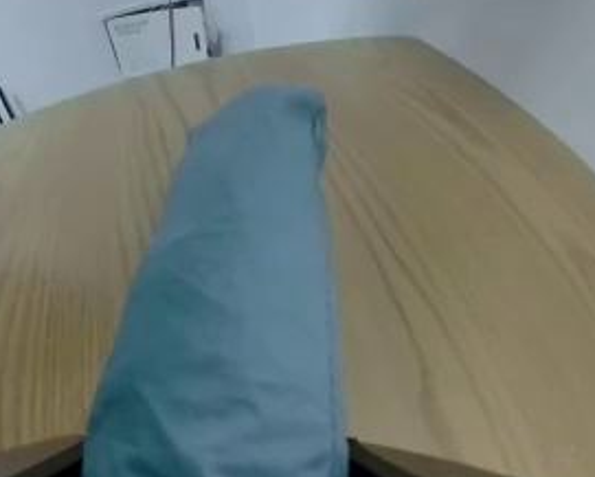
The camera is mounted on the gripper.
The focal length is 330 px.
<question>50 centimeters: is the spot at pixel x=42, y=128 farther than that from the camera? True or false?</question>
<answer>false</answer>
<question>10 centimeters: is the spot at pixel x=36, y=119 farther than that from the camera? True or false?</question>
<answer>true</answer>
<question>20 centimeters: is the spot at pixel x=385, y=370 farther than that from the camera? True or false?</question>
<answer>false</answer>
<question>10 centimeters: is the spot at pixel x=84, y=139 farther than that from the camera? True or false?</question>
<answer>true</answer>
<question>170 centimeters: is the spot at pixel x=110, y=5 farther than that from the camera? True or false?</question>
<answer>false</answer>
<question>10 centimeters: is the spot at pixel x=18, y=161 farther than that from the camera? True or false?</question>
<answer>true</answer>
